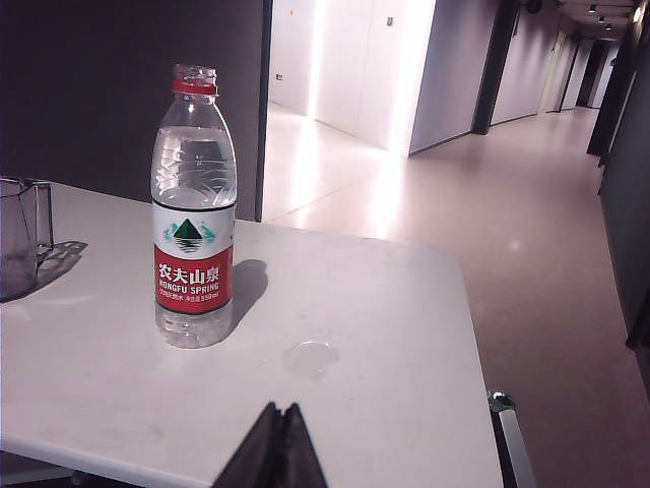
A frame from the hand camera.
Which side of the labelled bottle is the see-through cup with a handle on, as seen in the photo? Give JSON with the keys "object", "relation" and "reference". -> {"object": "cup", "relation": "to the left of", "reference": "bottle"}
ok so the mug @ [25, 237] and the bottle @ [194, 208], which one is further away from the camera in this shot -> the mug
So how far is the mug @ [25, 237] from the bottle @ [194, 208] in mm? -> around 207 mm
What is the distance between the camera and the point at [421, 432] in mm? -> around 341 mm
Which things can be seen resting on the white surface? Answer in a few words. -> a water bottle, a clear cup with a handle, a small puddle
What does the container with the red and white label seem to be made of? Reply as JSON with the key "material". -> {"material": "clear plastic"}
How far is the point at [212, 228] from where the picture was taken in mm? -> around 357 mm
